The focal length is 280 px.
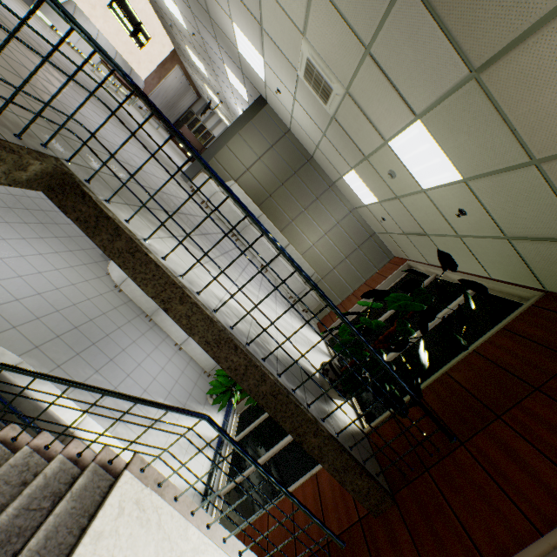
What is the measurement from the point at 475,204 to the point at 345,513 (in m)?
4.37

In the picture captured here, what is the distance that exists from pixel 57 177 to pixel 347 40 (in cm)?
367

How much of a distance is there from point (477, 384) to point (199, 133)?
20.9 meters

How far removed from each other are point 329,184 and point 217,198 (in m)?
3.38

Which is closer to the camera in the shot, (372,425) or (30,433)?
(30,433)

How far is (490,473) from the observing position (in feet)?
9.04

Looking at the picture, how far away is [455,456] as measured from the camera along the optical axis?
3100 mm

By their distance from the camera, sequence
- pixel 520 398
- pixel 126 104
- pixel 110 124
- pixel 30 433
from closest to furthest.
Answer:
pixel 520 398 < pixel 30 433 < pixel 110 124 < pixel 126 104

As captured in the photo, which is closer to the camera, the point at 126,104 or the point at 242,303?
the point at 242,303

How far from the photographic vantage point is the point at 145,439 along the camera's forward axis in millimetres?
5387

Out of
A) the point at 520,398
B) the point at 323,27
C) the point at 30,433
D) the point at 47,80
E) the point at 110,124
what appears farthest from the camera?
the point at 110,124

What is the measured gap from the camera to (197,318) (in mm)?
2754

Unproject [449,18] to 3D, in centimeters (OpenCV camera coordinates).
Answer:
(143, -217, 233)

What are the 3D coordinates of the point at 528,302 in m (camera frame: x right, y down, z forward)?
(3.54, 0.34, 3.95)

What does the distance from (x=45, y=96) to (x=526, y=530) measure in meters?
6.79

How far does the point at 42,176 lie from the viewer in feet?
7.81

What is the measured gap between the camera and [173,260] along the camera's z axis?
3031 mm

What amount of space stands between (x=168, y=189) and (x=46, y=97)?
220 centimetres

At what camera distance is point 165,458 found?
5.45m

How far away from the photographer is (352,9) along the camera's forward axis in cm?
308

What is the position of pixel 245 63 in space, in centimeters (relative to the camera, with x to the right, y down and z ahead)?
(-83, -546, 706)

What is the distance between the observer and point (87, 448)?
117 inches

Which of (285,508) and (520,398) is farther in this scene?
(285,508)
